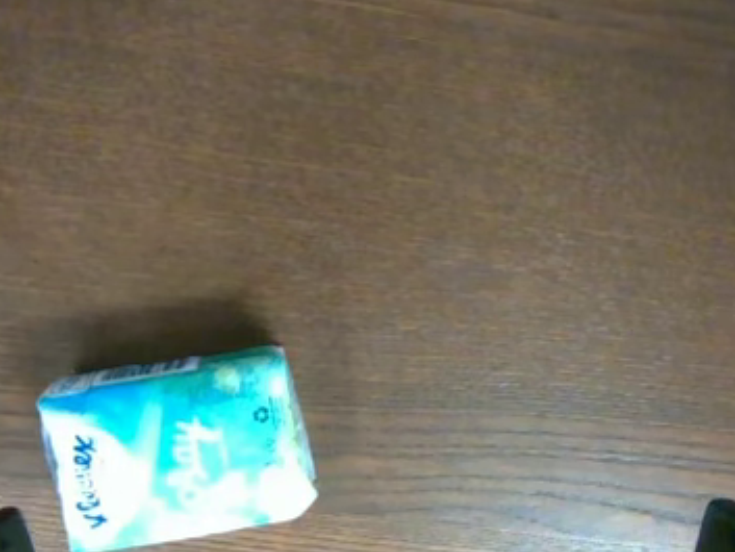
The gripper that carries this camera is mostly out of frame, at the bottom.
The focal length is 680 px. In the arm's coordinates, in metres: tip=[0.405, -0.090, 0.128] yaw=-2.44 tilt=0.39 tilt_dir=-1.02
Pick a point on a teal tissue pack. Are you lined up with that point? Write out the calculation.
Teal tissue pack: pixel (178, 448)
Going straight down, the gripper lands at: (342, 372)
Error right in the picture ≈ -0.049 m
Error up in the picture ≈ -0.018 m
Picture right, in the arm's axes = (cos(yaw), sin(yaw)) = (cos(-2.44), sin(-2.44)) = (-0.764, -0.645)
Picture up, in the arm's axes = (-sin(yaw), cos(yaw)) = (0.645, -0.764)
Move = error right * picture right + error up * picture up = -0.049 * (-0.764, -0.645) + (-0.018) * (0.645, -0.764) = (0.026, 0.045) m
New position = tip + move = (0.405, -0.090) + (0.026, 0.045) = (0.431, -0.045) m
Distance to move = sqrt(0.026^2 + 0.045^2) = 0.052 m
Lined up (within 0.02 m)? 0.052 >= 0.02, so no
